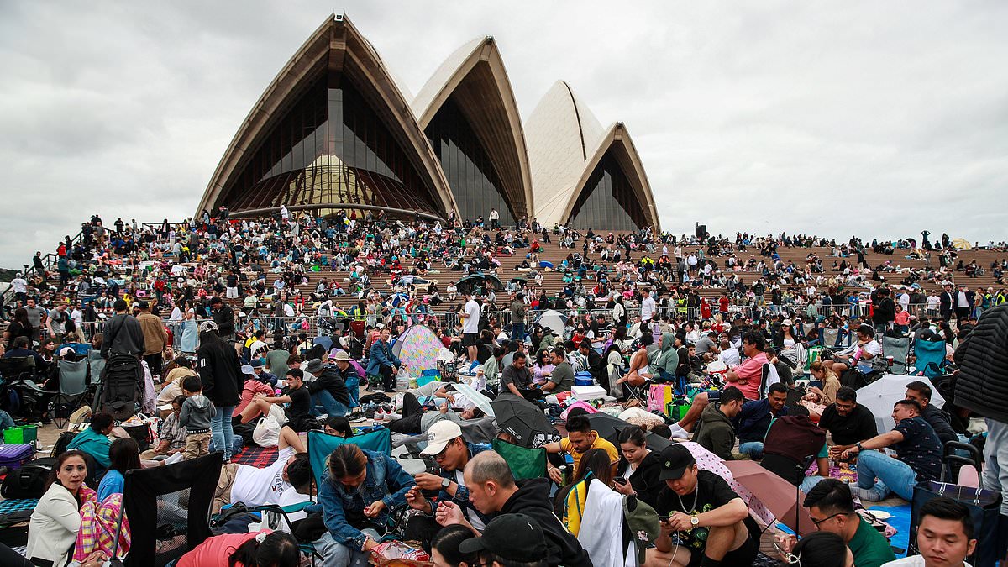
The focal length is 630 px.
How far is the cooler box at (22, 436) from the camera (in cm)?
613.3
